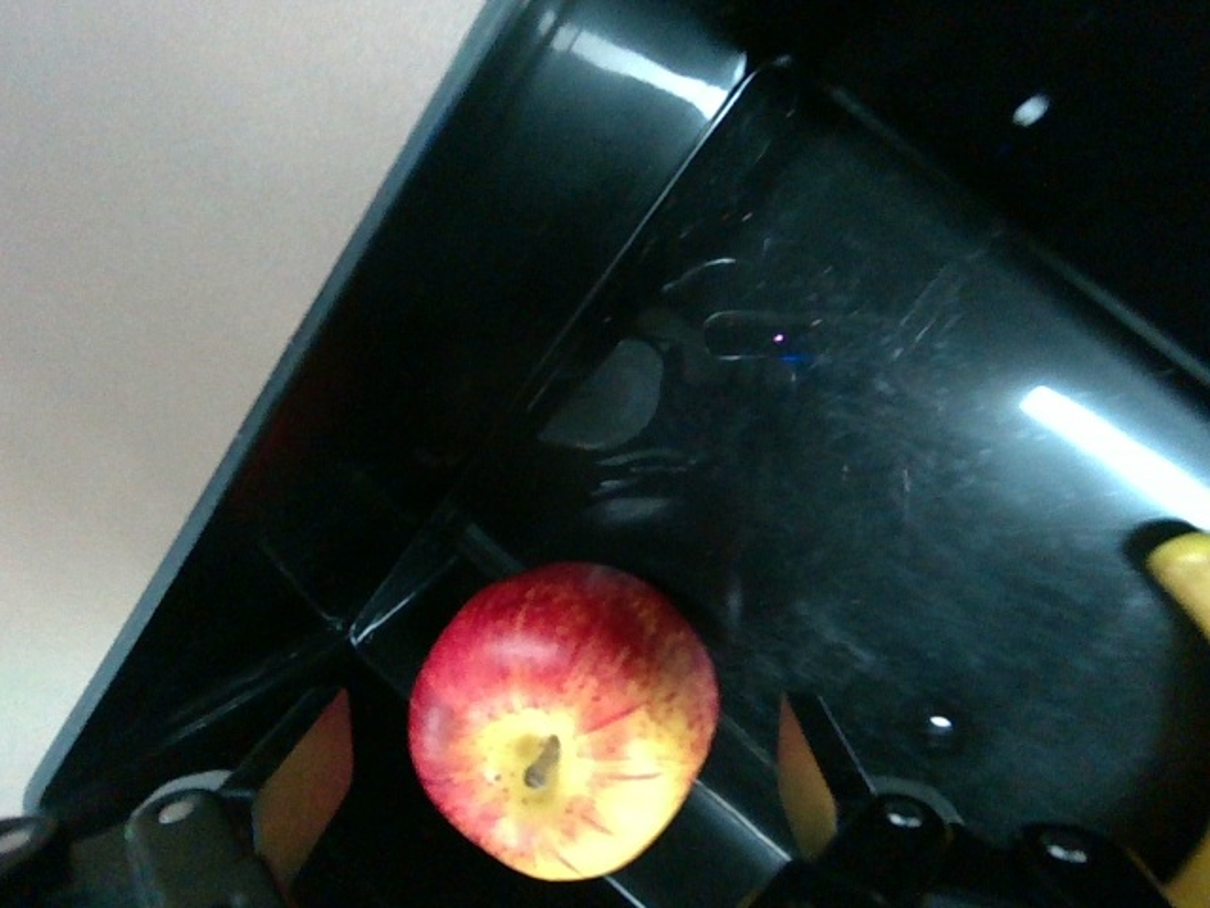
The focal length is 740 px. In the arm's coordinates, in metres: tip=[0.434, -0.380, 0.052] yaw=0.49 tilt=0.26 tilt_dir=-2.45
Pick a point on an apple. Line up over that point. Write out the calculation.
Apple: at (564, 719)
Spot straight below the gripper: (565, 739)
Gap right in the image: about 0.004 m
Gap up in the image: about 0.010 m
Image right, in the arm's axes = (cos(yaw), sin(yaw)) = (cos(0.49), sin(0.49)) = (0.882, 0.471)
Image up, in the arm's axes = (-sin(yaw), cos(yaw)) = (-0.471, 0.882)
Move = gap right * image right + gap up * image up = 0.004 * (0.882, 0.471) + 0.010 * (-0.471, 0.882) = (-0.001, 0.011) m
Target = tip + move = (0.434, -0.380) + (-0.001, 0.011) = (0.433, -0.369) m
Distance to move = sqrt((-0.001)^2 + 0.011^2) = 0.011 m
Lined up before the move (within 0.02 m)? 0.011 < 0.02, so yes
